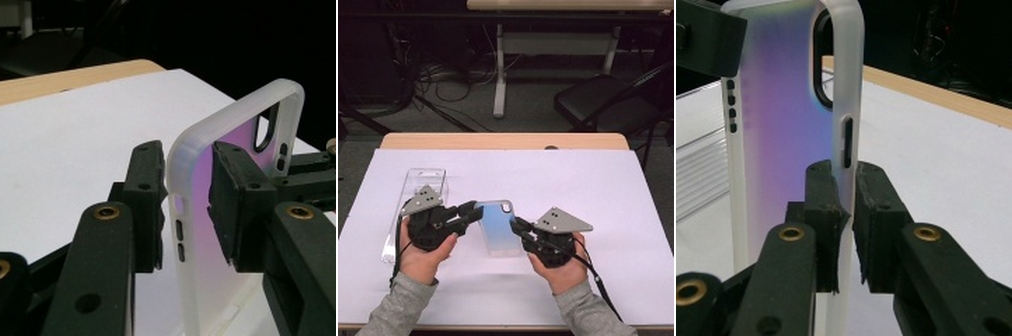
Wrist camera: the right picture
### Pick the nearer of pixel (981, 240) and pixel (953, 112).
pixel (981, 240)

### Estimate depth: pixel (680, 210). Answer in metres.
0.282 m

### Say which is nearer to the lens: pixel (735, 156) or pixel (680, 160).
pixel (735, 156)

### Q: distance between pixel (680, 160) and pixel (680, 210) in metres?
0.085 m

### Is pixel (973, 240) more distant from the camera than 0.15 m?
yes

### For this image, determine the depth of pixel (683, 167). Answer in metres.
0.332 m

